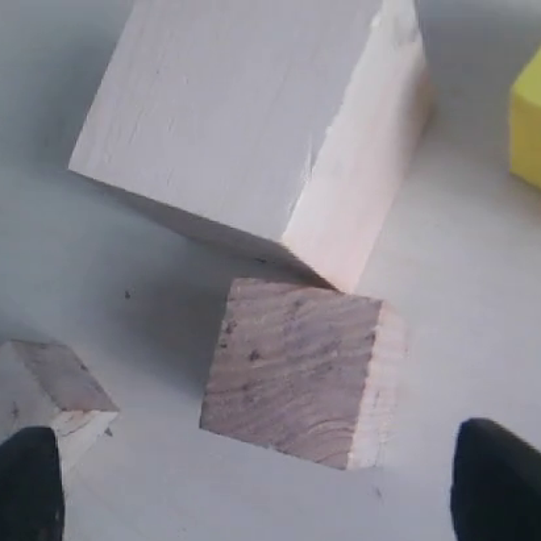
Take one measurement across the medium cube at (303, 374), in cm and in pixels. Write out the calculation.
Actual span ≈ 4.9 cm
Edges: (287, 453), (321, 288)
Apparent span = √((321 − 287)² + (453 − 288)²) = 168 px
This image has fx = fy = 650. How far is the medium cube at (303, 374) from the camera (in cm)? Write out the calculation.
Depth = focal length × actual span ÷ apparent span = 650 × 4.9 ÷ 168 = 19.0 cm
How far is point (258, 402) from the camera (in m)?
0.19
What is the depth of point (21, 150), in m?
0.32
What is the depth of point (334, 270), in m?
0.21
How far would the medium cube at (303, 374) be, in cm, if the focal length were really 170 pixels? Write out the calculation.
Depth = focal length × actual span ÷ apparent span = 170 × 4.9 ÷ 168 = 5.0 cm
